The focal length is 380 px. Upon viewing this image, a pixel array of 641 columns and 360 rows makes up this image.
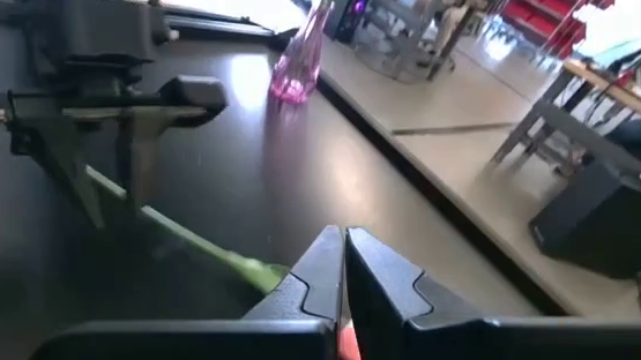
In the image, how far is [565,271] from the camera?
2054 mm

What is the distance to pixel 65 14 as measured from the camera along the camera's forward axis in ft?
0.70

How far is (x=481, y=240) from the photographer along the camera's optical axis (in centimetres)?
48.8

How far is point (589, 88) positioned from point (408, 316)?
132.31 inches

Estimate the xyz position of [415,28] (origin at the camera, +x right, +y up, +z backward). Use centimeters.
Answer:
(81.2, 130.5, -323.6)

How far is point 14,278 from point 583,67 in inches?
114.59

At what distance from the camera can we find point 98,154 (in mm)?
347

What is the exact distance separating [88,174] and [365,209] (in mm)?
293

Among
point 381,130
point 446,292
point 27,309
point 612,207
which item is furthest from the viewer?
point 612,207

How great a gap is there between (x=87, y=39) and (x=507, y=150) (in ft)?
9.96

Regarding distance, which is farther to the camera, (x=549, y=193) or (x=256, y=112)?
(x=549, y=193)

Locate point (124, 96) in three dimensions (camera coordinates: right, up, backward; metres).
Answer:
(-0.134, 0.057, -0.254)

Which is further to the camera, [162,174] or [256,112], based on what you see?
[256,112]

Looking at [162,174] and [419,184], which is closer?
[162,174]

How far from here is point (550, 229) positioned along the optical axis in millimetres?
2099

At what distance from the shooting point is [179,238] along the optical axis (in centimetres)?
31.4

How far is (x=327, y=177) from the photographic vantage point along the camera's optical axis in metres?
0.47

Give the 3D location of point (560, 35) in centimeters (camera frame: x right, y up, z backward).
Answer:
(334.7, 202.1, -524.8)

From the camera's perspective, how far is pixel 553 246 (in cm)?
206.2

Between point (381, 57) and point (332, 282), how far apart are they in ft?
11.79

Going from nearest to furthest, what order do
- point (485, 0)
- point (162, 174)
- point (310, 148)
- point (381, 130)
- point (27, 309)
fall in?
point (27, 309) → point (162, 174) → point (310, 148) → point (381, 130) → point (485, 0)

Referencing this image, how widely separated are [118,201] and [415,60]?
3.57m

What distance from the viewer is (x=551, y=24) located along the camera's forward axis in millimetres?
5283
